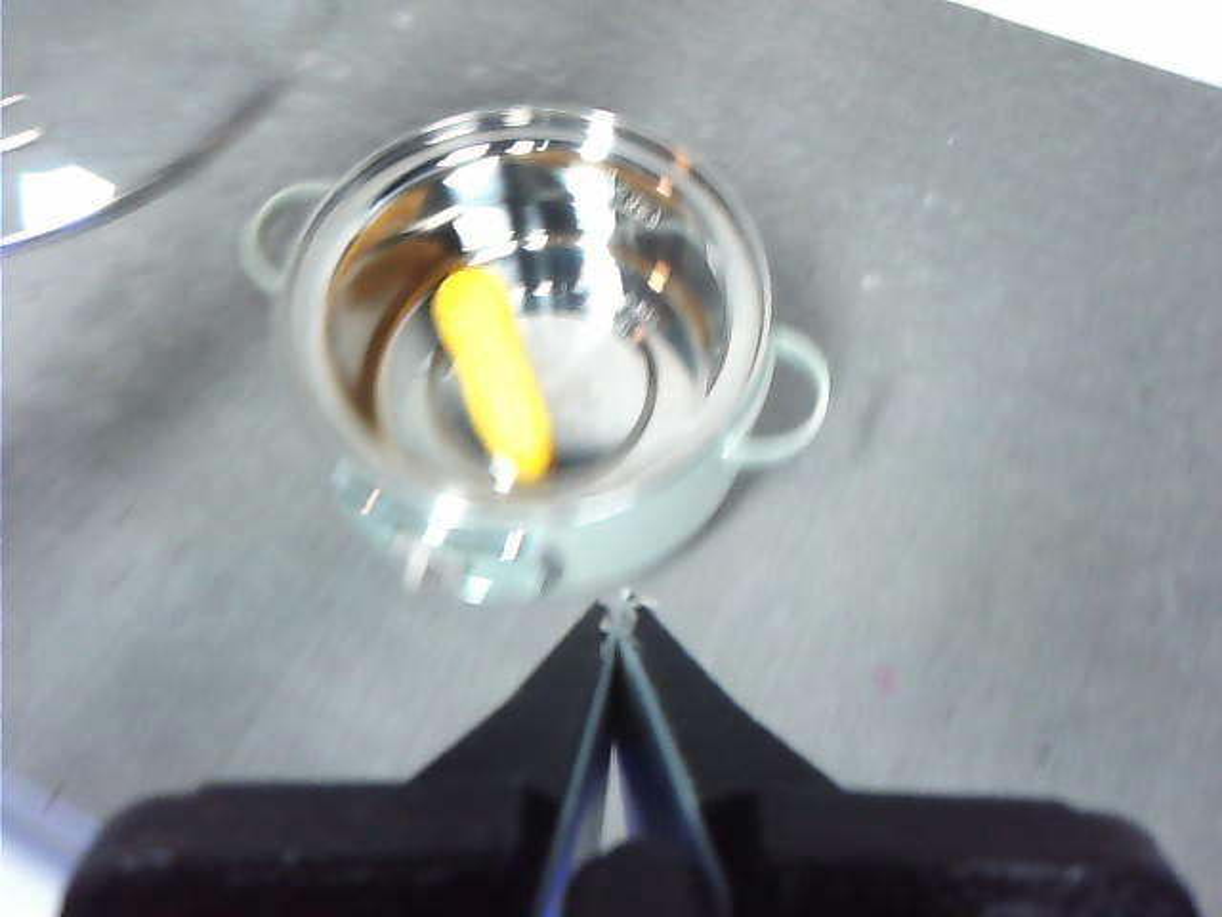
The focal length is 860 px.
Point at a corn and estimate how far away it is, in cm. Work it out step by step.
Pixel: (495, 377)
Edges: (458, 389), (532, 364)
Span in the image = √((532 − 458)² + (389 − 364)²) = 78 px
Actual span ≈ 4.3 cm
Distance from the camera = focal length × actual span / span in the image = 860 × 4.3 / 78 = 47.4 cm
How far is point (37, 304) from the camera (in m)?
0.57
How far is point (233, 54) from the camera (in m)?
0.66
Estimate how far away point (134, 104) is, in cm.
63.6
